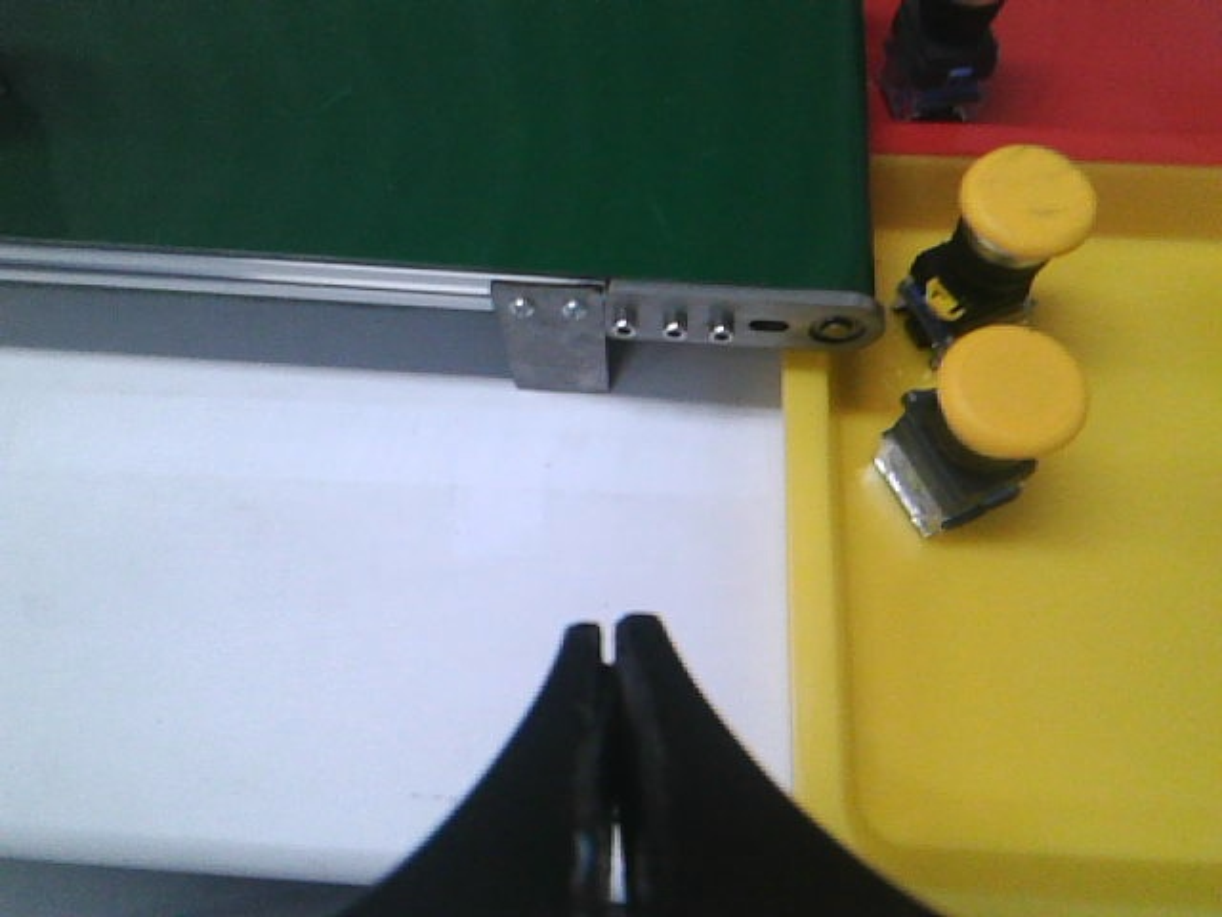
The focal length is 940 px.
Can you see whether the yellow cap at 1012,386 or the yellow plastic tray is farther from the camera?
The yellow plastic tray
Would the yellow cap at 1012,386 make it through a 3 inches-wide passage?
Yes
